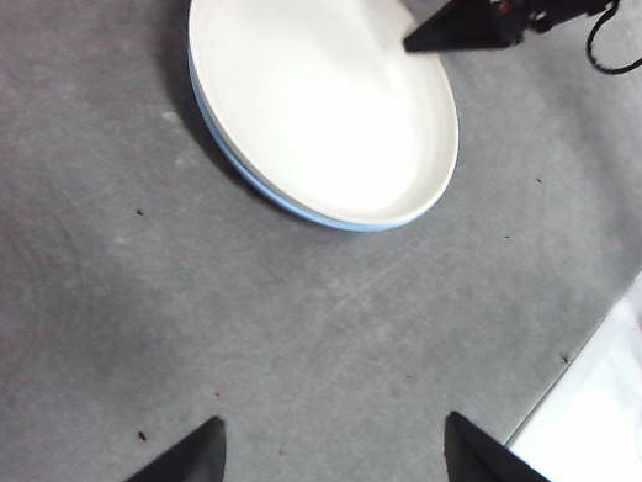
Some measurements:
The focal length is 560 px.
[INFO] claw tip to the white plate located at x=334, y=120 distance (cm): 32.1
